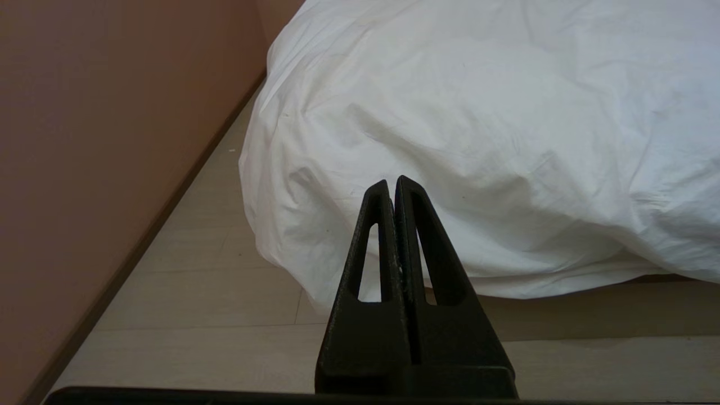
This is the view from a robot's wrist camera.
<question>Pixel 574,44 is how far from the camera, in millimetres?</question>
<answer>The camera is 486 mm from pixel 574,44.</answer>
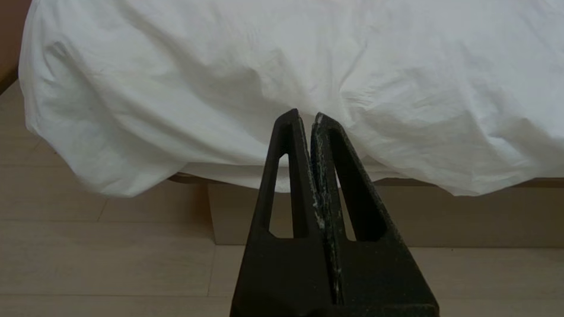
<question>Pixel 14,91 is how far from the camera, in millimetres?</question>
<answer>The camera is 1382 mm from pixel 14,91.</answer>
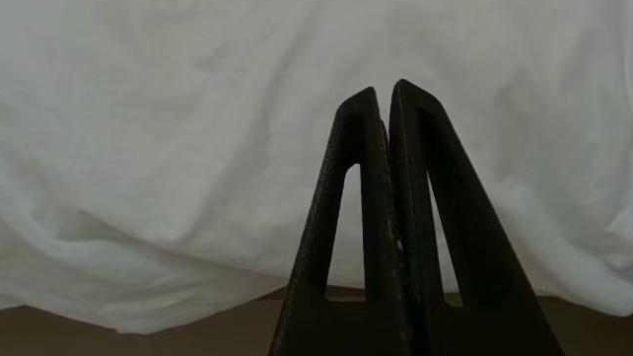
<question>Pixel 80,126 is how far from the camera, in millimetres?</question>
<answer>The camera is 426 mm from pixel 80,126.</answer>
